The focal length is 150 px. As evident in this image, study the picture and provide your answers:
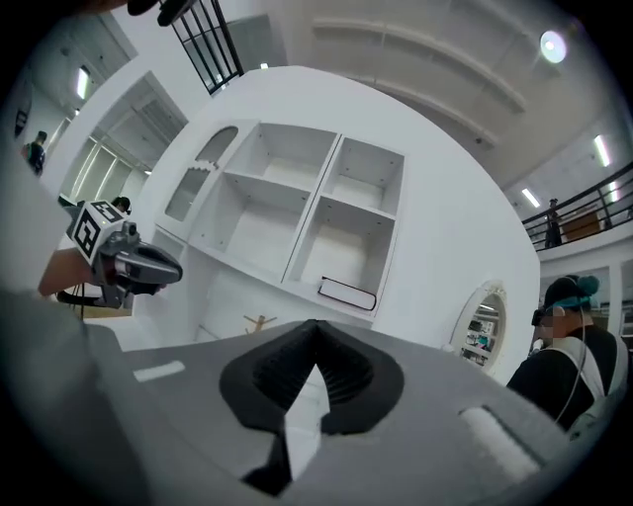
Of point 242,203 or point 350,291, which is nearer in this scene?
point 350,291

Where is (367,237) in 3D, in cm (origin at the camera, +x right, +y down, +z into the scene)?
(23.1, -5.8, 66.1)

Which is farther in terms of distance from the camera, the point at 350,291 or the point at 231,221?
the point at 231,221

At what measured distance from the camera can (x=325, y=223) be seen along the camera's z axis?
0.679 m

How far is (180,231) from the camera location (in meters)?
0.451

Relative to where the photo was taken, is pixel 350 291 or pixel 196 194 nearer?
pixel 350 291

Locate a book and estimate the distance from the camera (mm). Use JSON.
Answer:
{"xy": [346, 292], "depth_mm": 388}

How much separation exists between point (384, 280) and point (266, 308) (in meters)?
0.514

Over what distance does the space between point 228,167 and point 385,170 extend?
0.679m

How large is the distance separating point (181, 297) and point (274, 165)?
80.6 centimetres

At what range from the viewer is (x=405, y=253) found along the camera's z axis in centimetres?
65.8

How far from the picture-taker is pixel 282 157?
2.503 ft

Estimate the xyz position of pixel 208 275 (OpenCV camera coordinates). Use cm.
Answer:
(-51.9, 11.9, 61.7)

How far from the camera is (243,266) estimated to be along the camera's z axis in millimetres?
440

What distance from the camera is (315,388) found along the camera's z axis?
54.4cm

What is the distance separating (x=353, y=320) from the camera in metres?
0.588

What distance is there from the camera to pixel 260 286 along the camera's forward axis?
0.656m

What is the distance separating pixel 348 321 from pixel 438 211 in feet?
2.494
